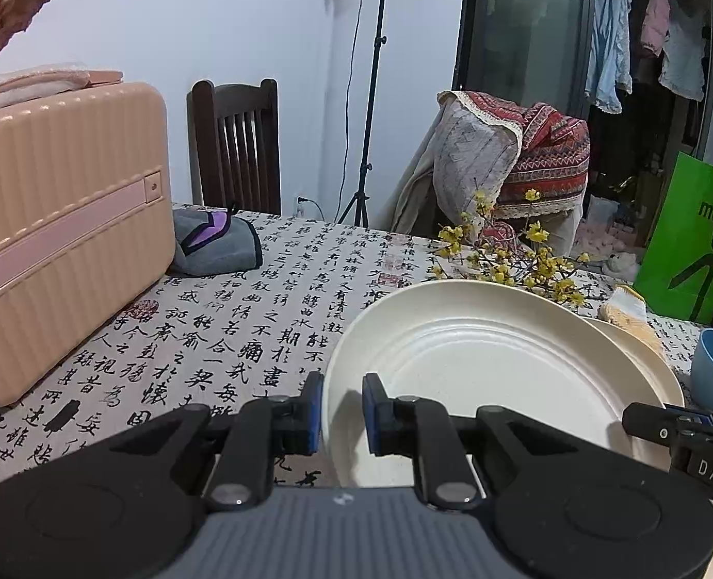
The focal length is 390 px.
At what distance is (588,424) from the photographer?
181 millimetres

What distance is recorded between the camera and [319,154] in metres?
1.75

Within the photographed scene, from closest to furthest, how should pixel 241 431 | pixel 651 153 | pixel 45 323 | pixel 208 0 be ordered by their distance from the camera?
pixel 241 431, pixel 45 323, pixel 208 0, pixel 651 153

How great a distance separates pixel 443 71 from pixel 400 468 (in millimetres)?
1883

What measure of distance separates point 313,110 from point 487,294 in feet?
5.07

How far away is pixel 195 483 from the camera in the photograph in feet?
0.24

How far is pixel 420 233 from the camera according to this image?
4.176ft

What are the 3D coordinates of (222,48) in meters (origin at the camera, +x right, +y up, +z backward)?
(-0.309, 0.564, -0.733)

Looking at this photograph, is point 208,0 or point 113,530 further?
point 208,0

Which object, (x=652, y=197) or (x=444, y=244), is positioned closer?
(x=444, y=244)

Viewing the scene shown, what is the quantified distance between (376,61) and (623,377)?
1637mm

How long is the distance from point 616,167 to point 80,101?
4.21m

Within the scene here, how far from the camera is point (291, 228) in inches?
24.77

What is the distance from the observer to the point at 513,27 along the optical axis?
5.037 ft

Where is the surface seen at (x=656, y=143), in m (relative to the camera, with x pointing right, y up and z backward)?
(3.087, 1.478, -2.842)

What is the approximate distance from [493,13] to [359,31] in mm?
751

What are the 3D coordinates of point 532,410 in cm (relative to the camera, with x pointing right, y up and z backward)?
(9.6, -6.5, -18.6)

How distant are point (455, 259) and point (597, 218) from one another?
3.68 metres

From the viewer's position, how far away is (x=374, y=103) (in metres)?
1.60

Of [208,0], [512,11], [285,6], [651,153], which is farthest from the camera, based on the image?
[651,153]

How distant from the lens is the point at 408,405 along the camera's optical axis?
4.17 inches

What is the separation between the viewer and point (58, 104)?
0.22m

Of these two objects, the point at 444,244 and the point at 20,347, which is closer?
the point at 20,347
